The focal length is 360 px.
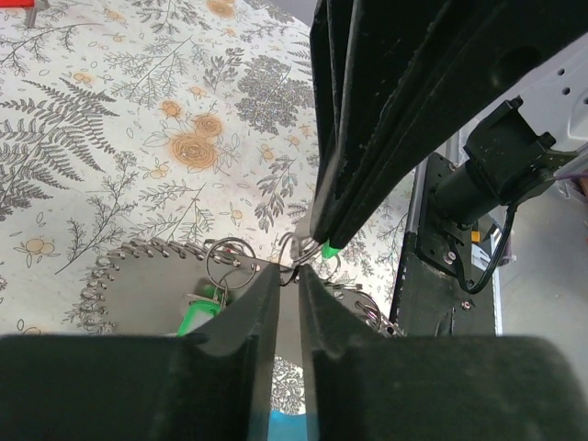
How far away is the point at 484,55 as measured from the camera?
0.072 metres

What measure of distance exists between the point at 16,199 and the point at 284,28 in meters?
0.448

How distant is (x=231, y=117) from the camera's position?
0.387 m

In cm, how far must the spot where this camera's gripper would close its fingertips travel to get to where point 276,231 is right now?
18.1

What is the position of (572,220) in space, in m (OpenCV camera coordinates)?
(0.473, -0.009, 0.604)

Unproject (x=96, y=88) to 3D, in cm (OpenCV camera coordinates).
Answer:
(-18.7, -12.7, 33.0)

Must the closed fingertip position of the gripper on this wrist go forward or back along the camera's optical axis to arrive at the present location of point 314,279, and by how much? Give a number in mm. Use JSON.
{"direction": "back", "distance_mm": 26}

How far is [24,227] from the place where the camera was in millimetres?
240

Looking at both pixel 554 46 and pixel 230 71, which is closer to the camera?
pixel 554 46

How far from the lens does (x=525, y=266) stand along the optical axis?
46.7 centimetres

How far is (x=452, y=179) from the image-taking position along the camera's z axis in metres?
0.423

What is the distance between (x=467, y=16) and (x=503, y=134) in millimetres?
329

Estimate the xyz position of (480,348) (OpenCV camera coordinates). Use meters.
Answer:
(0.018, 0.012, 0.034)

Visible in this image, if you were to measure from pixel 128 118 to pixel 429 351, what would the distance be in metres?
0.355

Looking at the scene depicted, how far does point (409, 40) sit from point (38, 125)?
0.317 meters

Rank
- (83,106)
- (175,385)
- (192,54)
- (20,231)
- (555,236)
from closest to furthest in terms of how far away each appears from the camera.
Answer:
(175,385), (20,231), (83,106), (192,54), (555,236)

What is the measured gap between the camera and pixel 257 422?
0.249 ft

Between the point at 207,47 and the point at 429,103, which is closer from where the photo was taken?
the point at 429,103

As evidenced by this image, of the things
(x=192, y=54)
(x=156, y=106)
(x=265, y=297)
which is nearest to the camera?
(x=265, y=297)

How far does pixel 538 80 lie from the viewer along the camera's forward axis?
32.1cm

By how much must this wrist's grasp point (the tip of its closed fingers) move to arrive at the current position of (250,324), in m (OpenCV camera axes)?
(-0.007, 0.005, -0.064)

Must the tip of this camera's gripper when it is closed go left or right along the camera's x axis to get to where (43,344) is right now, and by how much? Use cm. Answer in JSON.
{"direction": "left", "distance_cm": 2.1}

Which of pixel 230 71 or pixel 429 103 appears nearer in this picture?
pixel 429 103

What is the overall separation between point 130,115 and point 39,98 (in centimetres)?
7.1

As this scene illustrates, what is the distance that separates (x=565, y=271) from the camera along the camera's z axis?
505 millimetres

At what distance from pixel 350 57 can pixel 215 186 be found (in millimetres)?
263

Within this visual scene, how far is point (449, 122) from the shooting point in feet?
0.283
